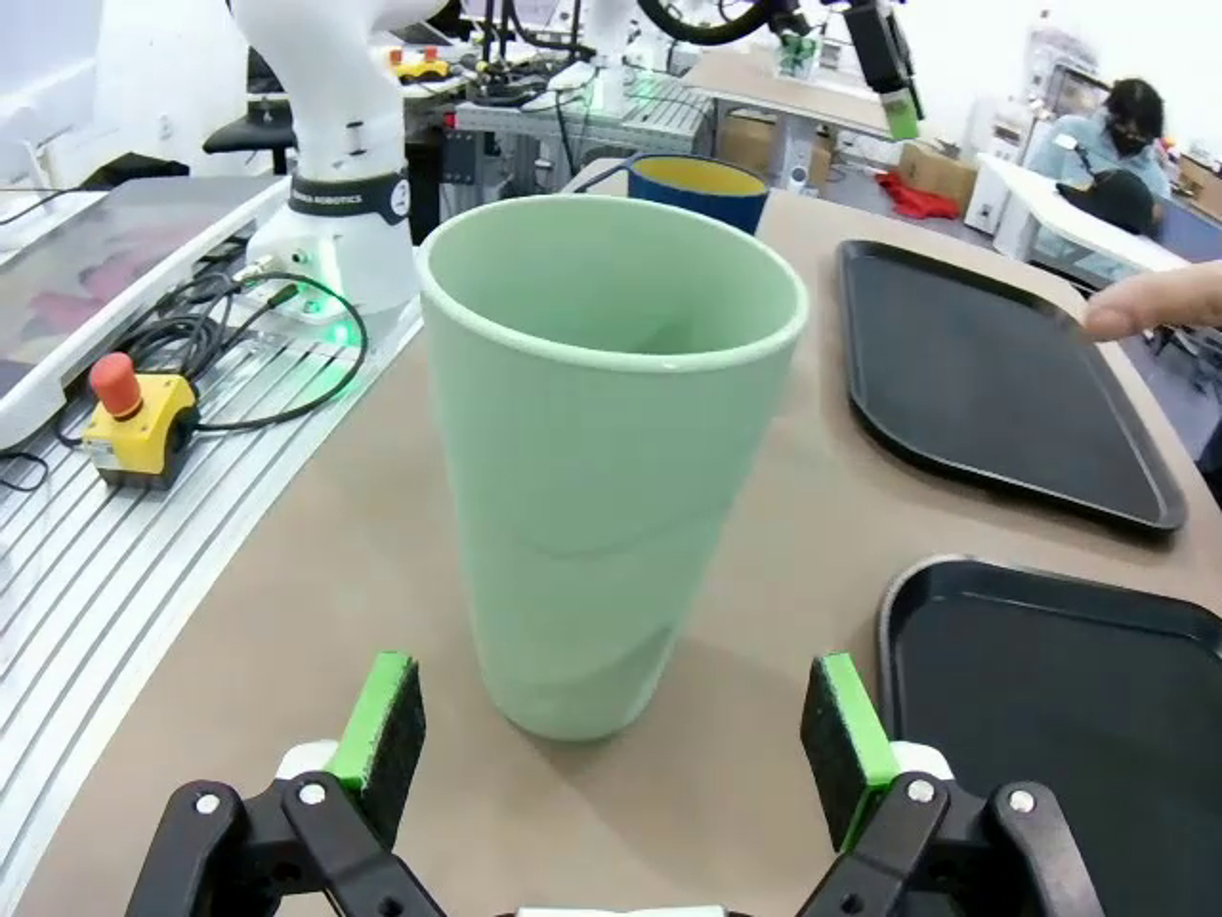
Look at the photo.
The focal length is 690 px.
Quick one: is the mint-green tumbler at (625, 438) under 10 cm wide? yes
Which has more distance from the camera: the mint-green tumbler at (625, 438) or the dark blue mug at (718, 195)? It would be the dark blue mug.
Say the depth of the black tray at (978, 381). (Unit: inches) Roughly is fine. Roughly 18 in from the viewpoint.
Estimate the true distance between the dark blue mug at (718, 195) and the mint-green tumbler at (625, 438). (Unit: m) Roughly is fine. roughly 0.24 m
